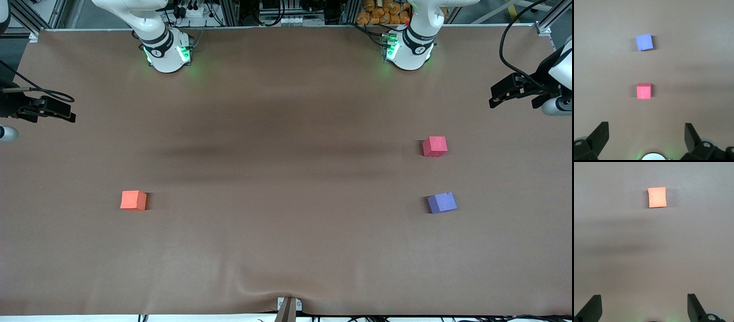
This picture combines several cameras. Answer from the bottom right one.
Alignment to the orange block at pixel x=657, y=197, two components please: lateral and vertical.
[A] left by 2.5 cm, then up by 17.8 cm
[B] left by 2.5 cm, then down by 17.8 cm
[C] right by 2.5 cm, then down by 17.8 cm
[D] right by 2.5 cm, then up by 17.8 cm
[D]
Looking down the gripper's axis, how far ahead of the tips is the orange block at pixel x=657, y=197?
[A] 36.1 cm
[B] 21.1 cm
[A]
